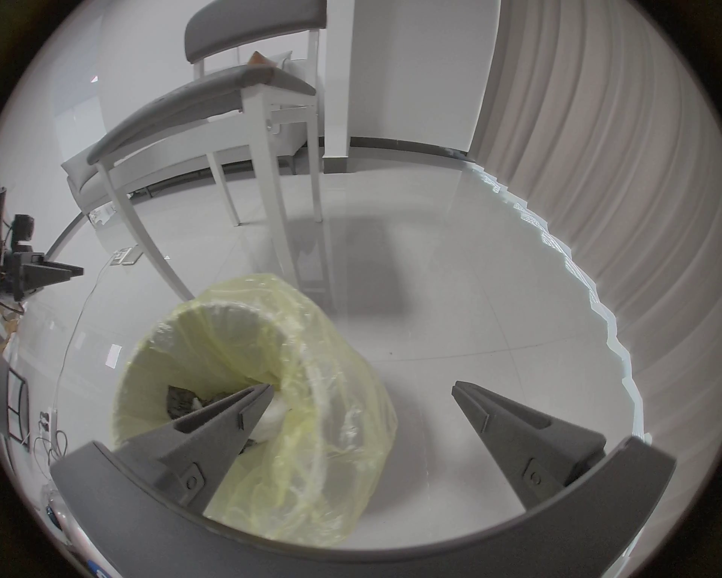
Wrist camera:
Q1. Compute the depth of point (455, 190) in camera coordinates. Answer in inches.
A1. ~39.5 inches

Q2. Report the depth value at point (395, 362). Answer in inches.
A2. ~15.2 inches

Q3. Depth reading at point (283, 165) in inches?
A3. ~43.9 inches

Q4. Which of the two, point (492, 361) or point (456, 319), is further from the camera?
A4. point (456, 319)

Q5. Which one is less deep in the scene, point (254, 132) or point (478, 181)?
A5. point (254, 132)

